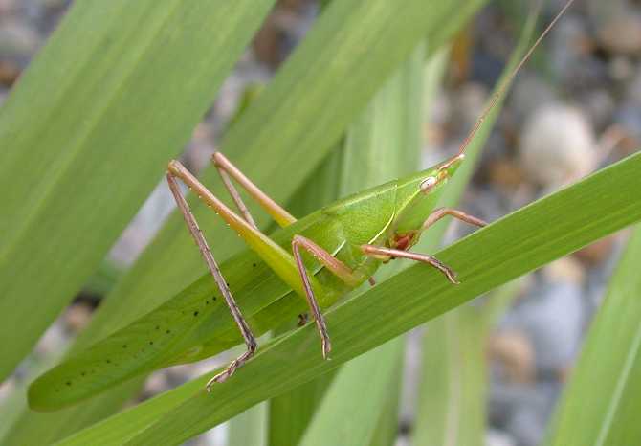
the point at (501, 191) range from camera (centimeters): 22.0
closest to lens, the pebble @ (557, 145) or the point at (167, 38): point at (167, 38)
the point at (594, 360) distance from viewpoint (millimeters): 67
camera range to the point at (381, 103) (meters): 0.081
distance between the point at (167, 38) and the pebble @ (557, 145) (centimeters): 15.0
